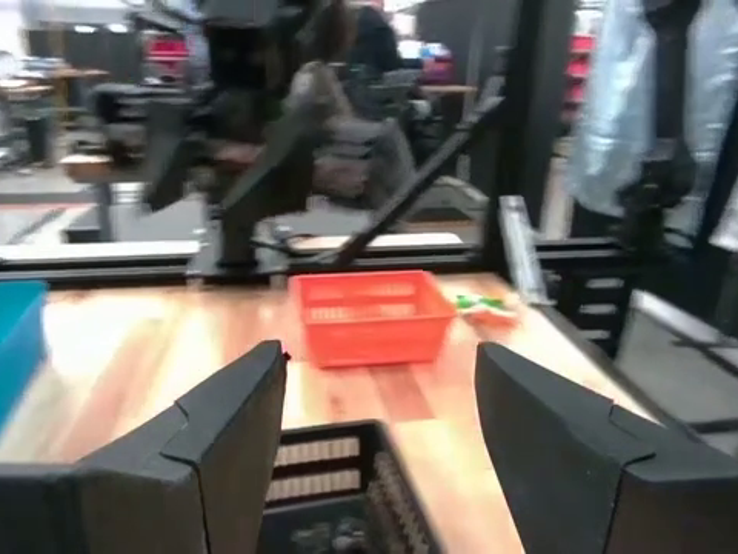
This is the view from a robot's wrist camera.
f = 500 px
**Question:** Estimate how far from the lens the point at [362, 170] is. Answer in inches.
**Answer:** Estimated at 12.2 inches.

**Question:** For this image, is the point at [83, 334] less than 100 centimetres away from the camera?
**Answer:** Yes.

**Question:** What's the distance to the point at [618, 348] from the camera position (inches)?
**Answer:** About 31.9 inches.

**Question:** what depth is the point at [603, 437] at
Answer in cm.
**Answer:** About 6.7 centimetres.

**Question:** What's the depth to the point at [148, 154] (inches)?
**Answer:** Estimated at 10.8 inches.

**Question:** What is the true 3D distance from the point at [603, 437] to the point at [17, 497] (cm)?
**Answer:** About 6.5 centimetres apart.

